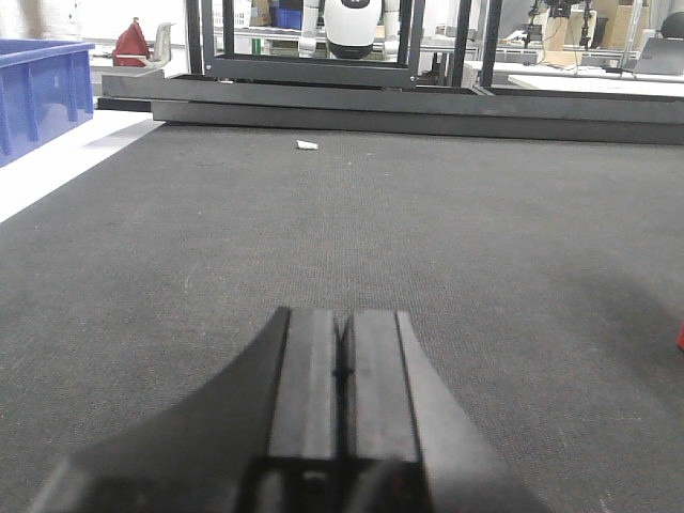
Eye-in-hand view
Prompt: Tell me how far it is between point x=99, y=367 and the blue bin located at x=37, y=90.
Response: ~75 cm

Prompt: Estimate the camera's range to the block located at x=681, y=338.
Response: ~39 cm

Prompt: Depth-wise, which is further back, the blue bin located at x=37, y=90 or point x=219, y=61?
Response: point x=219, y=61

Prompt: Does the gap between the lens and point x=606, y=205 exceed 100 cm? Reply YES or NO.
Response: NO

Prompt: i need the depth for point x=19, y=422
Response: ~28 cm

Prompt: So how far away from us is point x=78, y=270 in this picture?
Response: ~45 cm

Prompt: Please tell me the depth of point x=28, y=81 as seen from the camera.
Response: ~86 cm

Prompt: Which has the larger depth value, point x=99, y=367 or point x=609, y=494?
Response: point x=99, y=367

